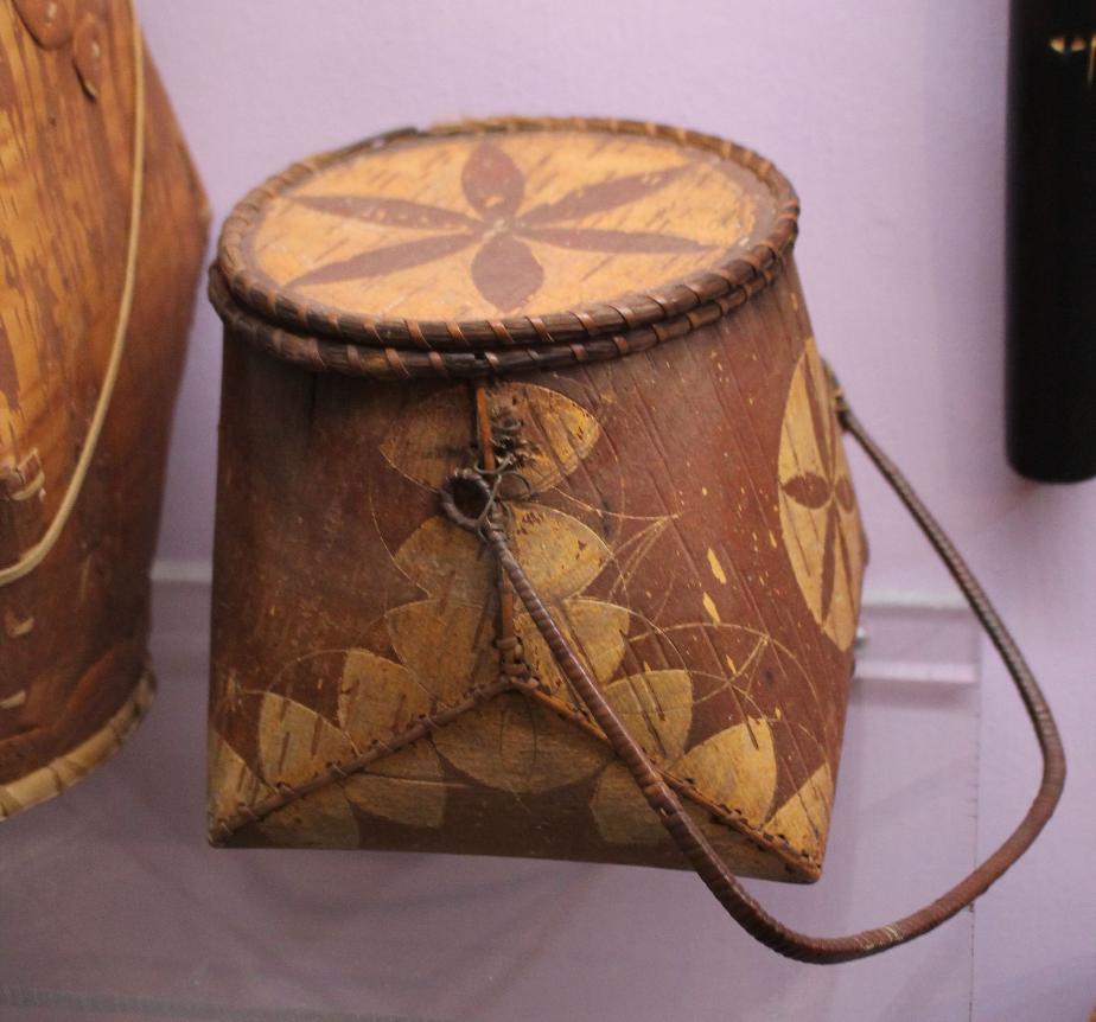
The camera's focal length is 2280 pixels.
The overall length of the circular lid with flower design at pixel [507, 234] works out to 18.0 centimeters.
